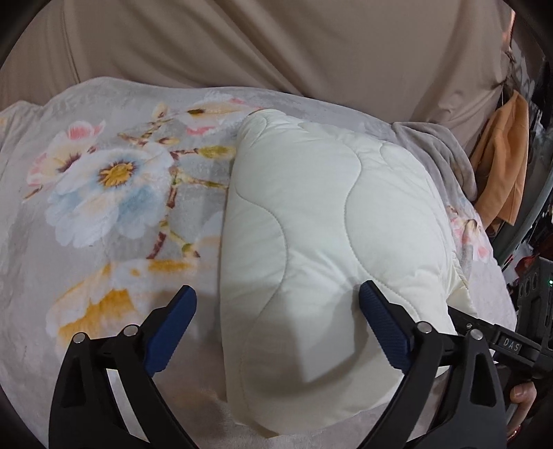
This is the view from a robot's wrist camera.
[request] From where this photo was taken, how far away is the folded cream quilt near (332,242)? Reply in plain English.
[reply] The z-distance from the camera to the folded cream quilt near (332,242) is 13.7 centimeters.
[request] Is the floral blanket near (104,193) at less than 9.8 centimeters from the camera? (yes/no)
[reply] no
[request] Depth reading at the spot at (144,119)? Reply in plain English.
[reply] From where the picture was taken, the spot at (144,119) is about 33.2 centimeters away.
